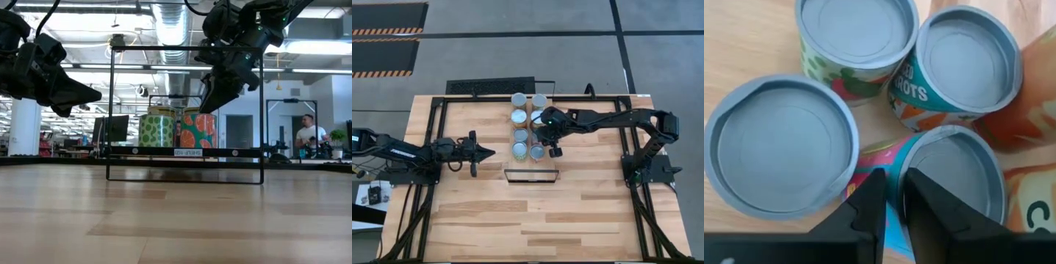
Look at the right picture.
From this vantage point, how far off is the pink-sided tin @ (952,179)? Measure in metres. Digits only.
0.124
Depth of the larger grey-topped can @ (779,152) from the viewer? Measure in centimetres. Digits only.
11.5
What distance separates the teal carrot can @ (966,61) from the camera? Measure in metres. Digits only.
0.149
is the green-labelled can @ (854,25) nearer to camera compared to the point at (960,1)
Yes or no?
Yes.
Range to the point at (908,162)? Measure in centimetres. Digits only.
10.3
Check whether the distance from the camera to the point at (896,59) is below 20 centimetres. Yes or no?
Yes.
